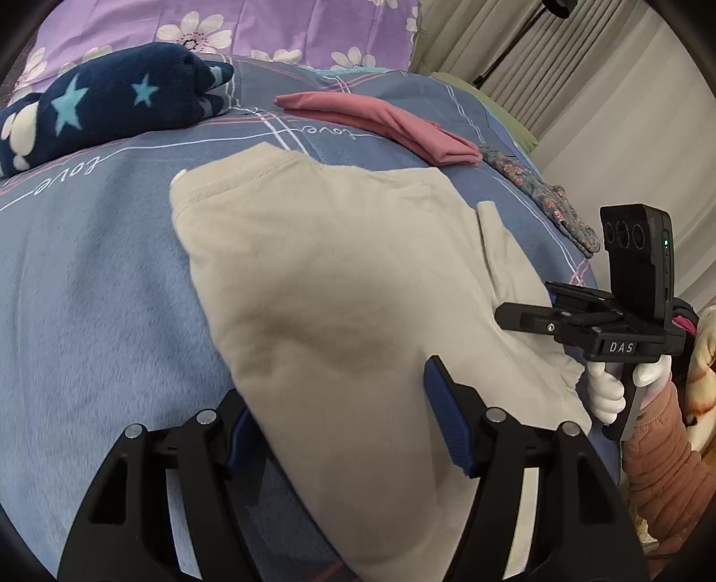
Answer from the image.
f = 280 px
Looking at this photo, what's the depth of point (465, 209)? Use cm. -> 19.8 centimeters.
how far away is the floral cloth @ (550, 202) from the camera in this shot
Use cm. -> 35.0 centimeters.
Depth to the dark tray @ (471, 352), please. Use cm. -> I can't tell, because I don't see any dark tray.
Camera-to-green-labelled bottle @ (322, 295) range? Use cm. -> I can't answer that: there isn't a green-labelled bottle in the photo.
In this picture, how far from the camera is point (262, 140)? Use cm. -> 17.7 centimeters.
